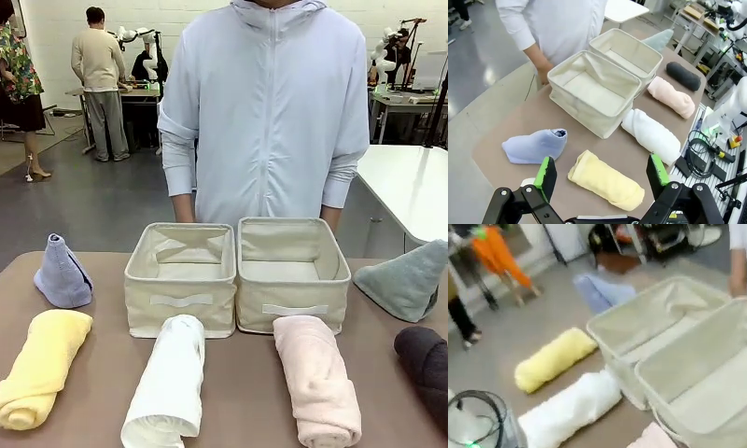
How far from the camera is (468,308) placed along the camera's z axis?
4454 mm

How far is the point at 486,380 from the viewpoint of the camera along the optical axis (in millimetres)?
2992

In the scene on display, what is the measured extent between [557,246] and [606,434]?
12.848 ft

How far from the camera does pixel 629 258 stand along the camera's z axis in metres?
3.662

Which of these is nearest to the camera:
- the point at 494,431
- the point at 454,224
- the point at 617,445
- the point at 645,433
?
the point at 645,433

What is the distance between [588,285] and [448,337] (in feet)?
13.315

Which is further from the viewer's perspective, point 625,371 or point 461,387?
point 461,387

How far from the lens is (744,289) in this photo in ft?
2.664

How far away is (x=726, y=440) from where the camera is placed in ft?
1.462

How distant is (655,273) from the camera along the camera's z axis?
3150 millimetres

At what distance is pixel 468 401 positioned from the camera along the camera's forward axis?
2.838 meters

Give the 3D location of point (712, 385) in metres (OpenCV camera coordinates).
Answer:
(0.235, 0.100, 0.663)

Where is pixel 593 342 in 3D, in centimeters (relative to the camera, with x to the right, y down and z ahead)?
(-1.1, 1.7, 92.4)

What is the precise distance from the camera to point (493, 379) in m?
2.931

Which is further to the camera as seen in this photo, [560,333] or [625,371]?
[560,333]

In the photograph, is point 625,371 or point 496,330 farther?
point 496,330

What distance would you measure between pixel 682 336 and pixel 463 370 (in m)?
3.195

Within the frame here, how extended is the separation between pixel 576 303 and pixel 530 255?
148.0 centimetres

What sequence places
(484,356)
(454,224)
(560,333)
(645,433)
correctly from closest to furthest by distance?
(645,433)
(454,224)
(560,333)
(484,356)

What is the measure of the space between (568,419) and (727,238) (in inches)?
120.95

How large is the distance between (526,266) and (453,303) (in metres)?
1.190

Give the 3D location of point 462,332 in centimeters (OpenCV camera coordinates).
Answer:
(-159.1, -7.9, 380.6)

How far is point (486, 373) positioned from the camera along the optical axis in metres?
3.092
